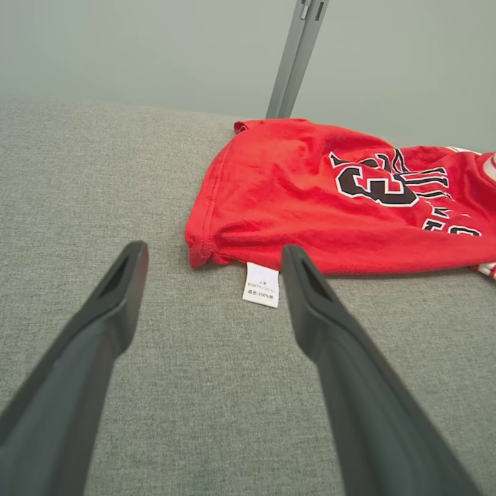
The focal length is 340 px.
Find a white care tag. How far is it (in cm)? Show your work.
Position in the image: (261, 284)
Edges: (259, 304), (264, 266)
Span in pixels = sqrt((264 - 259)^2 + (304 - 266)^2) = 38 px
Real span ≈ 2.8 cm
Distance = focal length * real span / span in pixels = 340 * 2.8 / 38 = 25.1 cm
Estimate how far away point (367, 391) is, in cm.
6.2
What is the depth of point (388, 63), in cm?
76.1
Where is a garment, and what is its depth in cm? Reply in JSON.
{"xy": [417, 209], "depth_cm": 30.9}
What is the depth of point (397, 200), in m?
0.315
